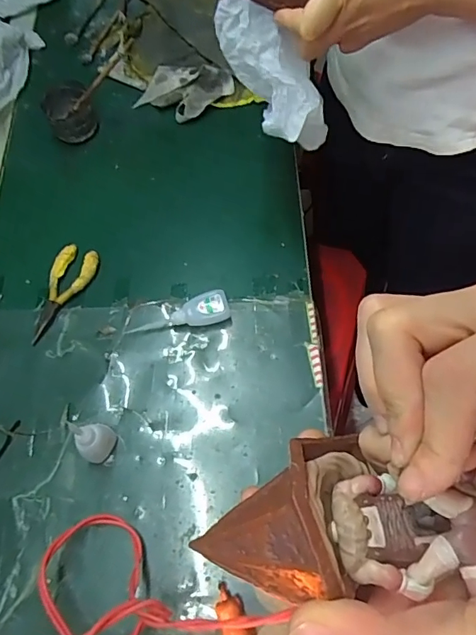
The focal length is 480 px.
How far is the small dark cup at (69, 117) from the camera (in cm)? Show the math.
Opposite edges: (58, 86), (83, 142)
Actual size across the line of sight ≈ 8.5 cm
Size in pixels = sqrt((83 - 58)^2 + (142 - 86)^2) = 61 px
Depth = focal length * actual size / size in pixels = 480 * 8.5 / 61 = 66.9 cm
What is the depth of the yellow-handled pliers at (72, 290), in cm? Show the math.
Opposite edges: (95, 251), (32, 345)
Actual size across the line of sight ≈ 13.4 cm
Size in pixels = sqrt((95 - 32)^2 + (345 - 251)^2) = 113 px
Depth = focal length * actual size / size in pixels = 480 * 13.4 / 113 = 56.9 cm
